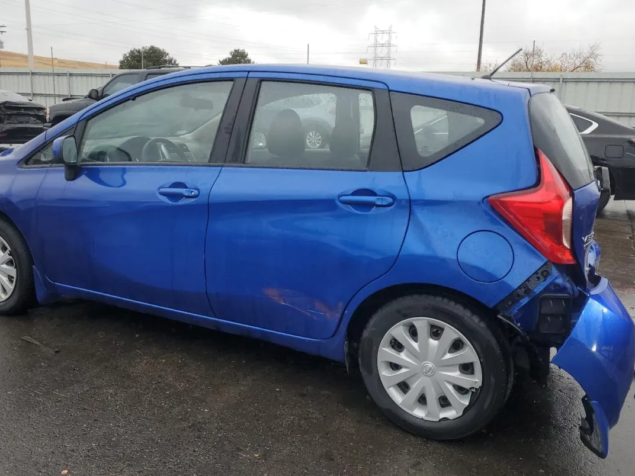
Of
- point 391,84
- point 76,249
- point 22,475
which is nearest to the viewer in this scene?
point 22,475

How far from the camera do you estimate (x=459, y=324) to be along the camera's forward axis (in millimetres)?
2592

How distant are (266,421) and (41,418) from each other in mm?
1080

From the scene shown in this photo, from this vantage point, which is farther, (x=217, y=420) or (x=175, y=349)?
(x=175, y=349)

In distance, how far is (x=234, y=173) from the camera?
10.1 feet

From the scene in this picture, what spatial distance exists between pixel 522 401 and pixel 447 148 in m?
1.45

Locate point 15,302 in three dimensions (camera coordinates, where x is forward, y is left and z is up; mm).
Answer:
(3901, 2006, -430)

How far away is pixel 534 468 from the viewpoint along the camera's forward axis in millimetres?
2624

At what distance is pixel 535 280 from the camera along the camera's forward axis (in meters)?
2.48

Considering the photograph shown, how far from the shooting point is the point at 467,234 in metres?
2.55

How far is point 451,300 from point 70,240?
90.9 inches

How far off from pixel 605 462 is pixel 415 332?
3.31ft

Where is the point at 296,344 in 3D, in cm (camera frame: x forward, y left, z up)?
(306, 11, -54)

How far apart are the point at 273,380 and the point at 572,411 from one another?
1566 millimetres

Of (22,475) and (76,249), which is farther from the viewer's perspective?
(76,249)

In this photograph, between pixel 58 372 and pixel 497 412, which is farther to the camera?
pixel 58 372

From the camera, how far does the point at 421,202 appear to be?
104 inches

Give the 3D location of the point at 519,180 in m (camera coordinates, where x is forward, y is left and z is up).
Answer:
(2.51, -0.85, 0.24)

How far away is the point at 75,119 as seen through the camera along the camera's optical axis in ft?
12.0

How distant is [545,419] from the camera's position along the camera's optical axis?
3.02m

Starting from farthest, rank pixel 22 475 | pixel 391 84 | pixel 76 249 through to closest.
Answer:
pixel 76 249 > pixel 391 84 > pixel 22 475

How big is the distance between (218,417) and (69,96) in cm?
2090

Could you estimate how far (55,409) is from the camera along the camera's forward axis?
9.54ft
